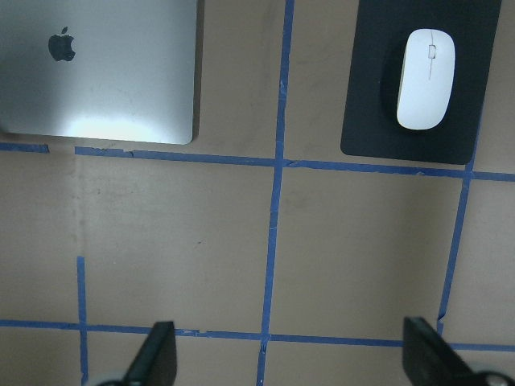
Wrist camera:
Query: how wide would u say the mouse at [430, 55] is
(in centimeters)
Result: 6.0 cm
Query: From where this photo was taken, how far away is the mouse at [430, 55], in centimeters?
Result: 41.8 cm
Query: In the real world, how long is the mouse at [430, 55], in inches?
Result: 4.5 in
